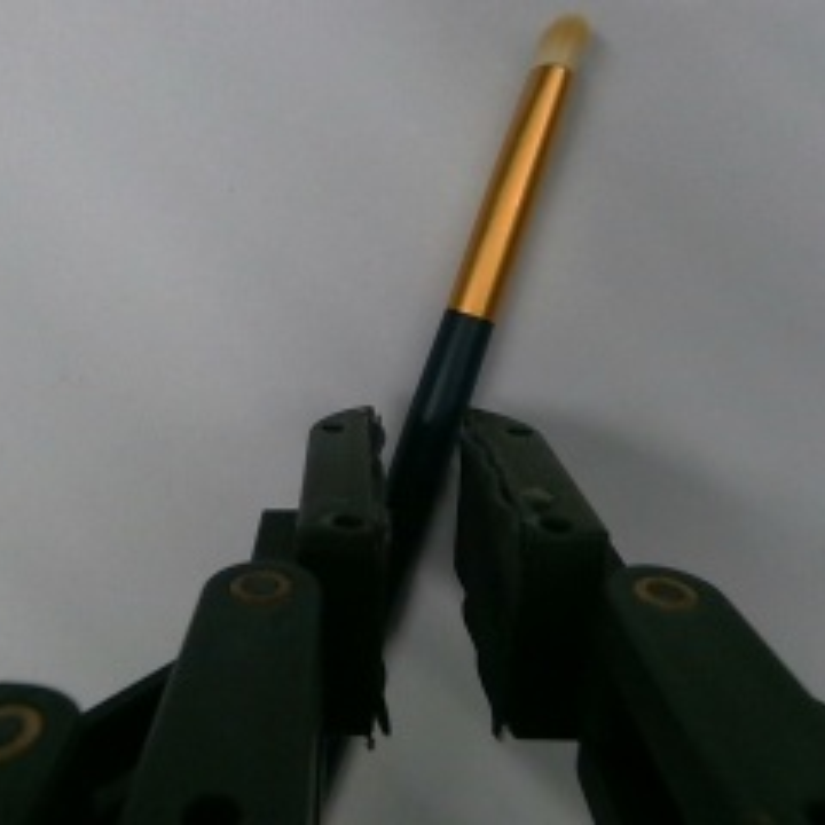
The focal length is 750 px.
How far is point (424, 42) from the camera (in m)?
0.106
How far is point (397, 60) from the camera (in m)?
0.106
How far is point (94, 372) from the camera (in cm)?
11.6
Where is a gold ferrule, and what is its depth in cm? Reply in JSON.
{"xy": [503, 214], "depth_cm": 10.5}
